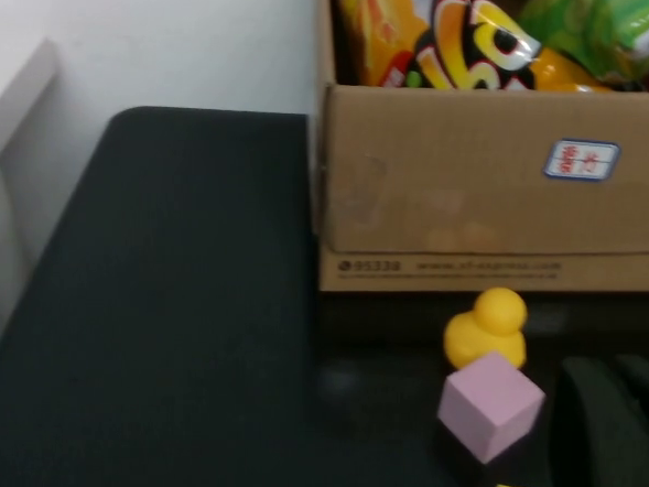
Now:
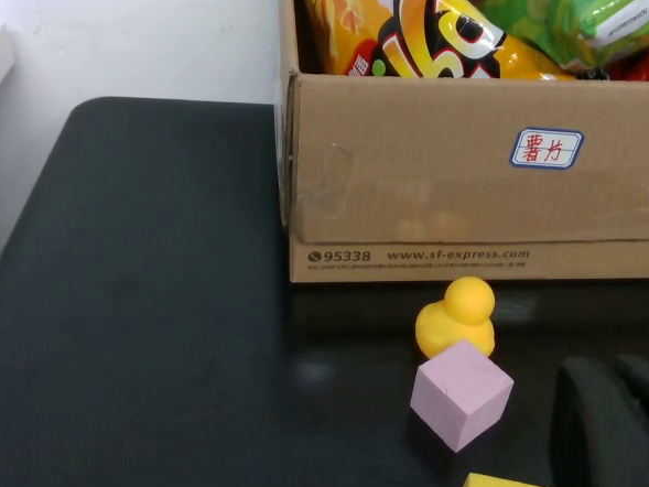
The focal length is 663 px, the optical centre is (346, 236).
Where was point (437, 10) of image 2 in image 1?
[474, 22]
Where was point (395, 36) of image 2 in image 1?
[430, 48]
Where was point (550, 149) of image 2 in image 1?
[585, 161]
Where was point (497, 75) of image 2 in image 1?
[533, 87]
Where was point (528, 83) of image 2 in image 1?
[564, 94]
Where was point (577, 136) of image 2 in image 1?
[613, 148]
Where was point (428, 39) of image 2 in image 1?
[464, 50]
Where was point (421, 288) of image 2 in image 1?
[450, 298]
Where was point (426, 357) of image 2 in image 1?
[455, 368]
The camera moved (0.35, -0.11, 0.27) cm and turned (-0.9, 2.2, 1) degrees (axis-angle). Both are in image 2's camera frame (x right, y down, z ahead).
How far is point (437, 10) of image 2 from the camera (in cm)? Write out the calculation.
Match in image 1: (474, 22)
Lens distortion: small
Without the rotation = (474, 22) rotated by (0.9, -2.2, -1) degrees = (445, 10)
Shift in x = 445 - 437 = 8 px, too small to triangulate
Estimated depth ~ 37.0 cm
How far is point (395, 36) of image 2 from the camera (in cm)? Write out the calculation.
Match in image 1: (430, 48)
Lens distortion: small
Without the rotation = (430, 48) rotated by (0.9, -2.2, -1) degrees = (401, 36)
Shift in x = 401 - 395 = 6 px, too small to triangulate
Estimated depth ~ 38.3 cm
